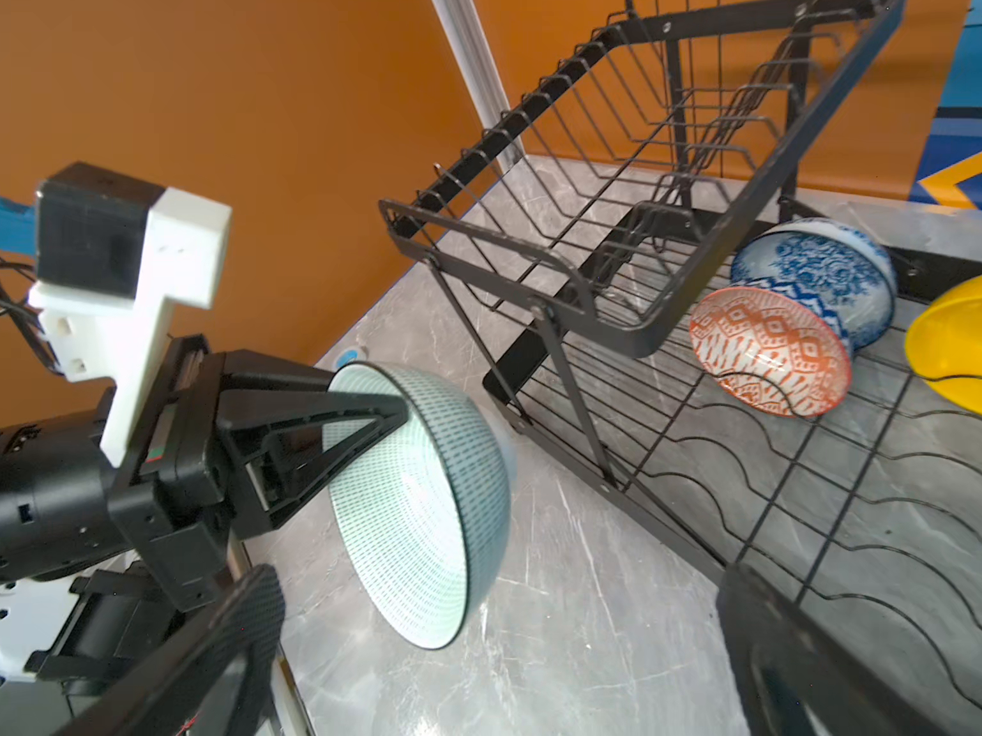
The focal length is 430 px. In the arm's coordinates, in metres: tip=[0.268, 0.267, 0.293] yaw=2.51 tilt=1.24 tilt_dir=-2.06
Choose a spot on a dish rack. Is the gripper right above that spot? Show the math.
Dish rack: at (932, 526)
Spot straight below the gripper: (661, 702)
Offset right in the picture ~ 0.197 m
Offset up in the picture ~ 0.078 m
Picture right, in the arm's axes = (cos(yaw), sin(yaw)) = (cos(2.51), sin(2.51)) = (-0.807, 0.590)
Picture up, in the arm's axes = (-sin(yaw), cos(yaw)) = (-0.590, -0.807)
Move = offset right * picture right + offset up * picture up = 0.197 * (-0.807, 0.590) + 0.078 * (-0.590, -0.807) = (-0.205, 0.053) m
New position = tip + move = (0.268, 0.267) + (-0.205, 0.053) = (0.063, 0.320) m
Distance to move = sqrt((-0.205)**2 + 0.053**2) = 0.212 m
Lined up (within 0.02 m)? 0.212 >= 0.02, so no
